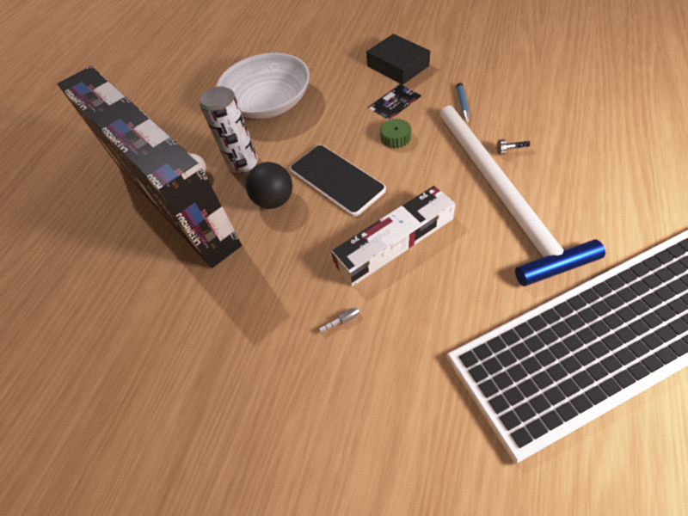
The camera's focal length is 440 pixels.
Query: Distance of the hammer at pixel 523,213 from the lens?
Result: 59.9 centimeters or so.
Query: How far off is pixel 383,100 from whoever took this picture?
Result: Roughly 79.6 centimeters.
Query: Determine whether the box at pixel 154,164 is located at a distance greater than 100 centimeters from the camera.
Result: no
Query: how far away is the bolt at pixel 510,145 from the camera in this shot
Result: Looks like 68.2 centimeters.
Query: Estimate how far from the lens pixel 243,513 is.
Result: Pixel 243,513 sits about 45.8 centimeters away.
